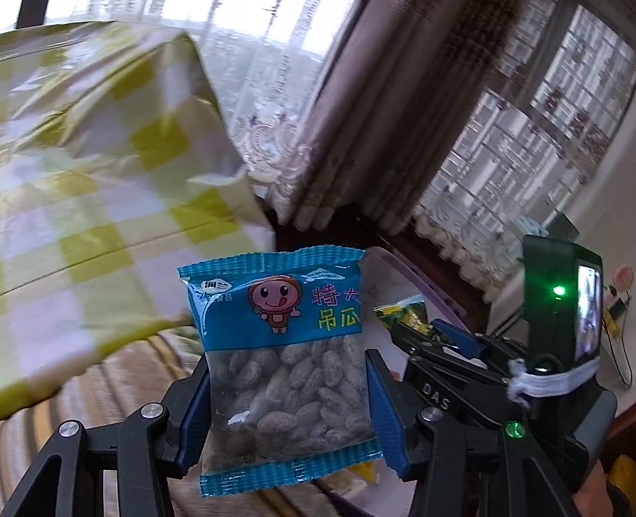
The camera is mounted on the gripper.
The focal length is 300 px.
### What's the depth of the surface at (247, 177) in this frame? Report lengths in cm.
30.0

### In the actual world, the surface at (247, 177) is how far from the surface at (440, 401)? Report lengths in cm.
26.7

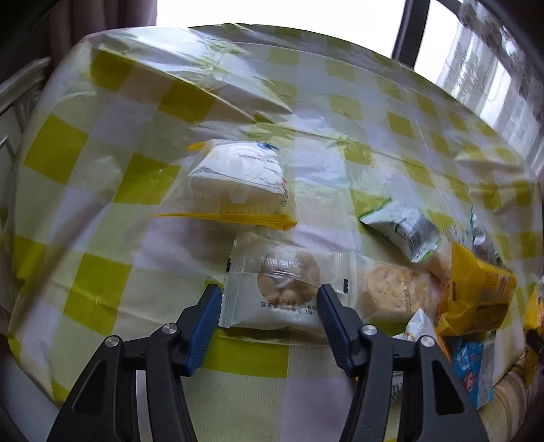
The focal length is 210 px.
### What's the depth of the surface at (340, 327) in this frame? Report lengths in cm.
8.0

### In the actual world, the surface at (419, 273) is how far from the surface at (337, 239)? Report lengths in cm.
7.7

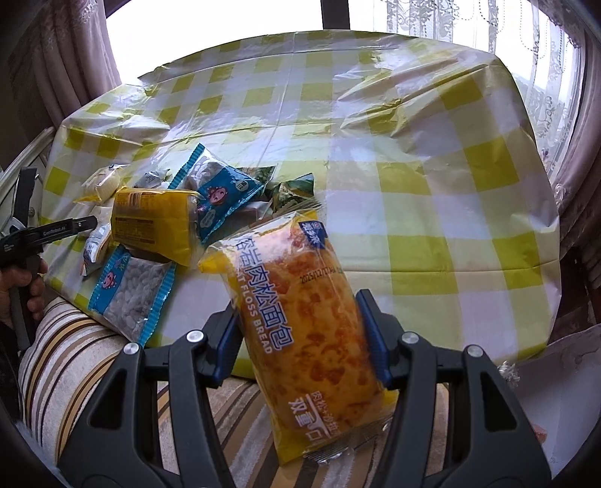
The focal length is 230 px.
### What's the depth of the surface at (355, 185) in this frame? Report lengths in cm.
23.2

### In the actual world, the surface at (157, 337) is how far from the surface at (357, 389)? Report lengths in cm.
15.5

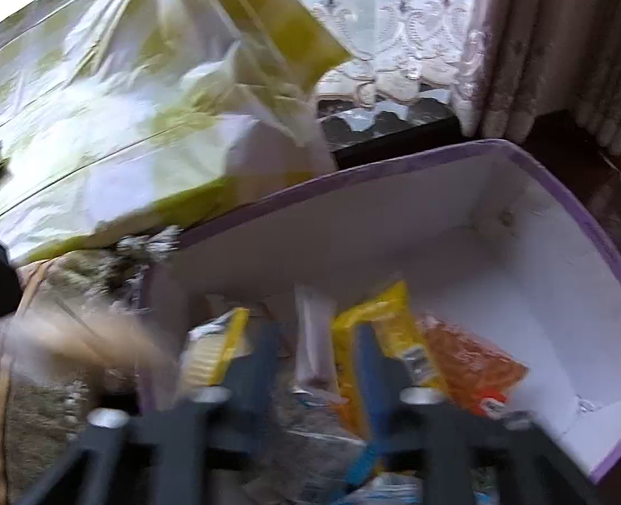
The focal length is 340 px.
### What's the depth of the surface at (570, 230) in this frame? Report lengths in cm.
21.8

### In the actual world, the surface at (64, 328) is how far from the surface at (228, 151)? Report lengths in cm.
15.0

